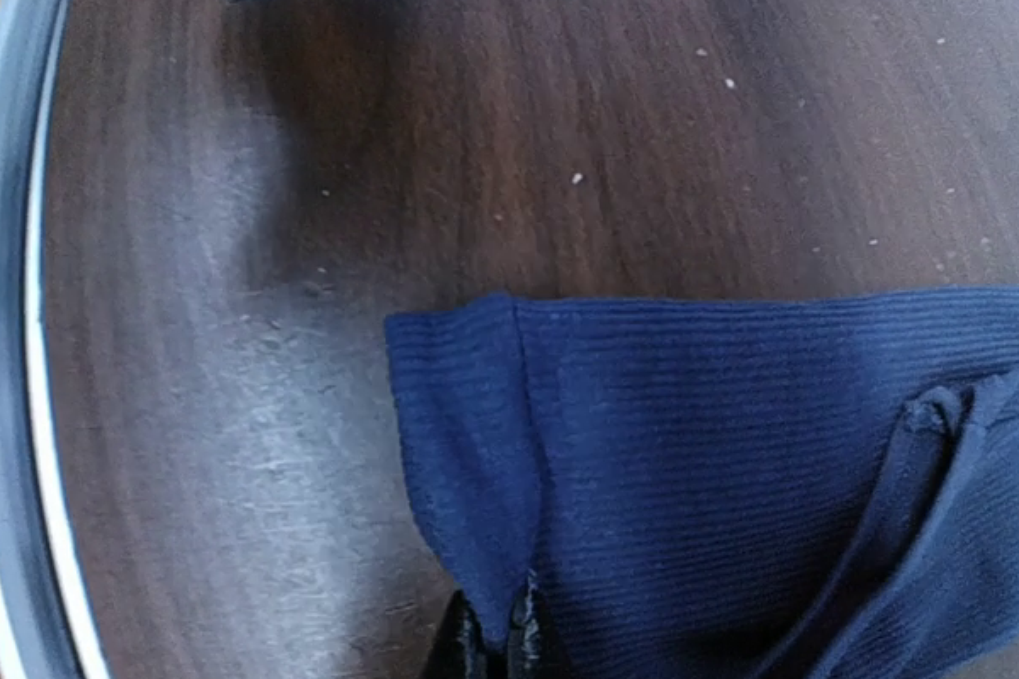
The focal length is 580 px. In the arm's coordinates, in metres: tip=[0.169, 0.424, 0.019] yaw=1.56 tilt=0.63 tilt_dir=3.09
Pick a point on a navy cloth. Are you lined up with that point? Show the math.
Navy cloth: at (758, 501)
Going straight down, the gripper lands at: (497, 605)
Offset right in the image ≈ 0.050 m
Offset up in the image ≈ 0.018 m
Image right, in the arm's axes = (cos(yaw), sin(yaw)) = (cos(1.56), sin(1.56)) = (0.011, 1.000)
Image up, in the arm's axes = (-sin(yaw), cos(yaw)) = (-1.000, 0.011)
Move = offset right × image right + offset up × image up = 0.050 × (0.011, 1.000) + 0.018 × (-1.000, 0.011) = (-0.017, 0.050) m
Target = tip + move = (0.169, 0.424) + (-0.017, 0.050) = (0.152, 0.474) m
Length of the move = √((-0.017)² + 0.050²) = 0.053 m
Lined up (within 0.02 m)? 0.053 ≥ 0.02, so no
